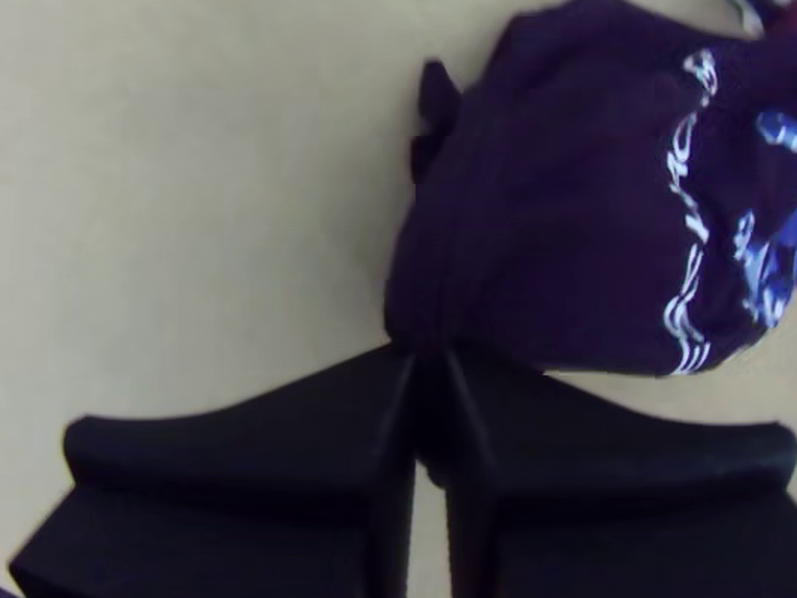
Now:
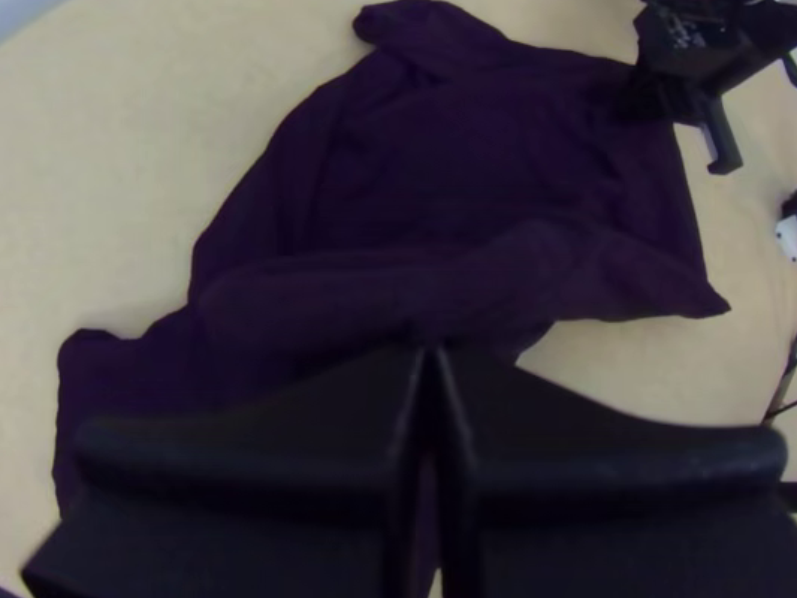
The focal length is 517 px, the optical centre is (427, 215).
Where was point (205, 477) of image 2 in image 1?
on the gripper
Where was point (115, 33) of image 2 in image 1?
[8, 21]
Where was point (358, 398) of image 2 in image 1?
on the gripper
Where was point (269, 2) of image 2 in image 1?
out of view
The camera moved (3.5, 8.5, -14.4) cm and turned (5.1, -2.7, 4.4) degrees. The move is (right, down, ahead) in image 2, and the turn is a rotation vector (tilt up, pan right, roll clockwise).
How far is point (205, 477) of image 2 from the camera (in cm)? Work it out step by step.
Same point in image 1: it moves with the camera, so can't triangulate
Depth: about 3.9 cm
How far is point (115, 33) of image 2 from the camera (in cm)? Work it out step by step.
Same point in image 1: (8, 21)
Lens distortion: too large to triangulate
Depth: about 37.0 cm
